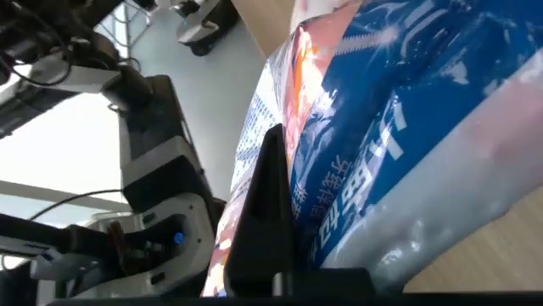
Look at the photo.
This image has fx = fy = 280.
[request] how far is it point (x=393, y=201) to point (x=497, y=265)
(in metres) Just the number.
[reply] 0.311
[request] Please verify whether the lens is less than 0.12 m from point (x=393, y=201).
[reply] yes
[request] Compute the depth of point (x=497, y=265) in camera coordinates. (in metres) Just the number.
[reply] 0.273
